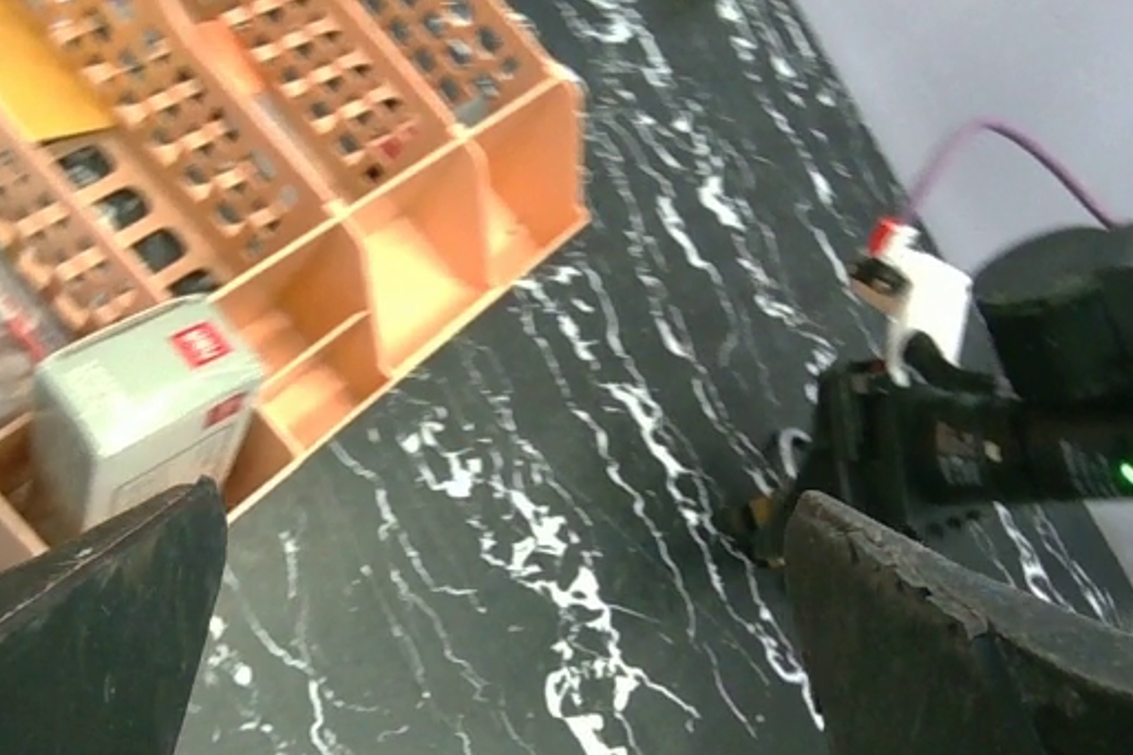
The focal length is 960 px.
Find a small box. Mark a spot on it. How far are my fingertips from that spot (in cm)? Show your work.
Where the fingertips would meet: pixel (495, 507), depth ≈ 14.9 cm
Small box: pixel (146, 389), depth ≈ 25.9 cm
Ahead = object depth - fingertip depth = 25.9 - 14.9 = 11.0 cm
Right of the fingertips ≈ -9.7 cm
Down from the fingertips ≈ -1.9 cm
Straight-line distance = sqrt(ahead^2 + right^2 + down^2) = sqrt(11.0^2 + (-9.7)^2 + (-1.9)^2) = 14.8 cm
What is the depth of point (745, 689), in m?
0.504
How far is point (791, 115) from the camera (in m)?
0.740
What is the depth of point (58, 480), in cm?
27.4
